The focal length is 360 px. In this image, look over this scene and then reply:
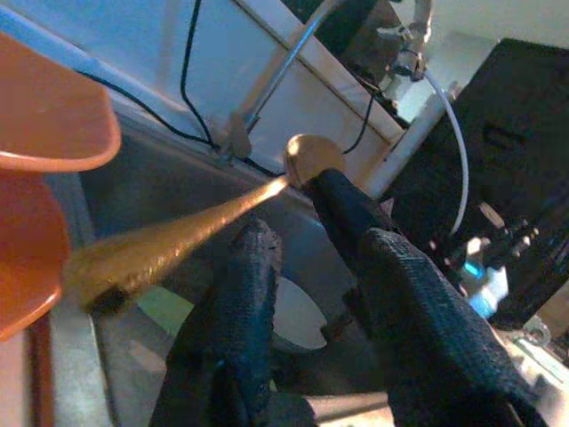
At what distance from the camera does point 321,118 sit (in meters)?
0.671

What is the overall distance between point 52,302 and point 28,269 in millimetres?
22

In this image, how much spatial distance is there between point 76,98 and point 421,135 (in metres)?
0.601

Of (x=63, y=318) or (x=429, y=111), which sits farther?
(x=429, y=111)

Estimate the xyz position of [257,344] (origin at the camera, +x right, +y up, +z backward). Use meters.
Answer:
(-0.006, -0.023, -0.064)

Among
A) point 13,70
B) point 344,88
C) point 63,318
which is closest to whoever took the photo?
point 63,318

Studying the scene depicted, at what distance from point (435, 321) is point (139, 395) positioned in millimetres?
117

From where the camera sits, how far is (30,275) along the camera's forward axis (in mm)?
137

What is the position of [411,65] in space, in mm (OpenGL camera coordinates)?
(129, 164, -383)

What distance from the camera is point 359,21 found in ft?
2.076

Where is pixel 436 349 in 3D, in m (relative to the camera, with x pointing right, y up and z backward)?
(0.025, -0.022, -0.061)

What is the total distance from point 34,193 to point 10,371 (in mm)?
95

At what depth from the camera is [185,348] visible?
6.3cm

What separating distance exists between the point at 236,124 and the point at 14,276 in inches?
15.90

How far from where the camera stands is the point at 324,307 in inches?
24.61

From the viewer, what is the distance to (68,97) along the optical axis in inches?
8.00

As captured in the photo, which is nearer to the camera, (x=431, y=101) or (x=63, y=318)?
(x=63, y=318)

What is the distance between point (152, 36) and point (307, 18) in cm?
25.2

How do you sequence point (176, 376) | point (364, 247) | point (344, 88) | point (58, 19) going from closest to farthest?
point (176, 376), point (364, 247), point (58, 19), point (344, 88)

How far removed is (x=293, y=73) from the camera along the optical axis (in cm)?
58.2

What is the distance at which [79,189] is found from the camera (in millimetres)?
241

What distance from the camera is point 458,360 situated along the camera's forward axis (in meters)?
0.059

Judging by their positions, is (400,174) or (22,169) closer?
(22,169)
